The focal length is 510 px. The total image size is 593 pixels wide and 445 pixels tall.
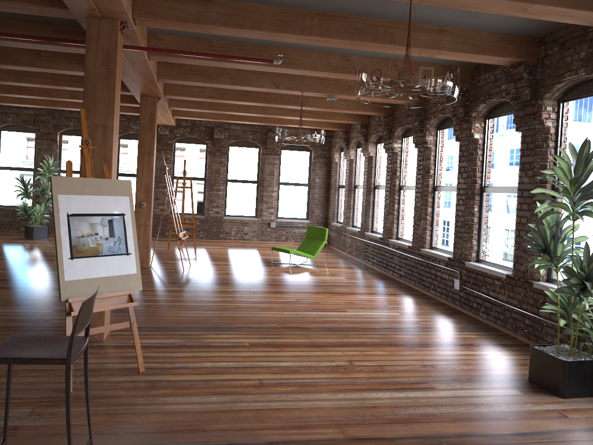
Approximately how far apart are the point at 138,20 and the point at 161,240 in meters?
9.38

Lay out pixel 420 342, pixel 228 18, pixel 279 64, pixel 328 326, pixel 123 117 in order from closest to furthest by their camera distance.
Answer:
1. pixel 228 18
2. pixel 420 342
3. pixel 328 326
4. pixel 279 64
5. pixel 123 117

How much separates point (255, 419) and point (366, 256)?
8.02 meters

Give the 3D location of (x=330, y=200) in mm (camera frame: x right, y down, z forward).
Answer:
(965, 40, 14616)

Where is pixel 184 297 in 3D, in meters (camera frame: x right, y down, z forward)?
(-1.54, 1.35, 7.03)

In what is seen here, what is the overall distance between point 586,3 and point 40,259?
931 cm

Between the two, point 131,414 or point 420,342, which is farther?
point 420,342

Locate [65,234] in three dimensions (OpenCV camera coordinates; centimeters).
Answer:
(-176, 27, 392)

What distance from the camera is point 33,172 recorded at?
1348 cm

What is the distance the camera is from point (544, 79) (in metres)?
5.60

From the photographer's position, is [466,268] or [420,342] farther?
[466,268]

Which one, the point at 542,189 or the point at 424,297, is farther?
the point at 424,297

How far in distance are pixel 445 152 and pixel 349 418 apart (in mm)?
5615

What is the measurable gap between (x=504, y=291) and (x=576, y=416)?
98.2 inches

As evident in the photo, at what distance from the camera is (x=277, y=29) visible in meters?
5.16

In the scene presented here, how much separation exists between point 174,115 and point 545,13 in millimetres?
9298

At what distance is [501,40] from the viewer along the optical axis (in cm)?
562

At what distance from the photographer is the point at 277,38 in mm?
5355

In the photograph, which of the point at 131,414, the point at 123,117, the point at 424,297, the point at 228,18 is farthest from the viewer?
the point at 123,117

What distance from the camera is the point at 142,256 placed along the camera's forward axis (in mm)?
9234

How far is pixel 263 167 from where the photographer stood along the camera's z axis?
14481 mm

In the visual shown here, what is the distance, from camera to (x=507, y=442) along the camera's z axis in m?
3.32

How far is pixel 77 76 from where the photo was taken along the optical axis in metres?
8.94
